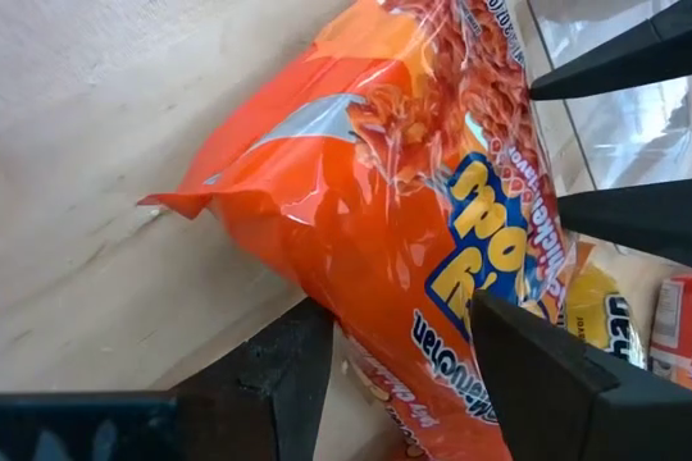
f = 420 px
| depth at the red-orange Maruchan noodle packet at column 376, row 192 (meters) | 0.086 |
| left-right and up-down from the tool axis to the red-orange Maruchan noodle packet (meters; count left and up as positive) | 0.008, 0.034 |
